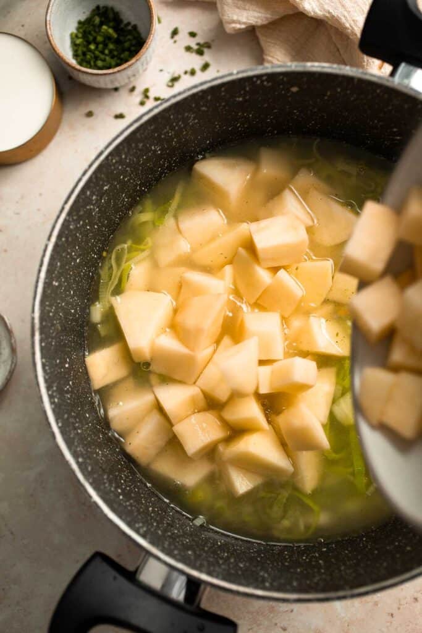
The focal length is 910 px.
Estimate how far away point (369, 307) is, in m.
0.375
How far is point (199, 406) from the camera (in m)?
0.482
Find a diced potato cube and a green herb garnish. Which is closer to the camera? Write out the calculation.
Diced potato cube: pixel (371, 242), depth ≈ 37.5 cm
Green herb garnish: pixel (104, 40), depth ≈ 54.0 cm
Compare the depths: 37.5 < 54.0
Answer: diced potato cube
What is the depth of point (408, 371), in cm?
37.7
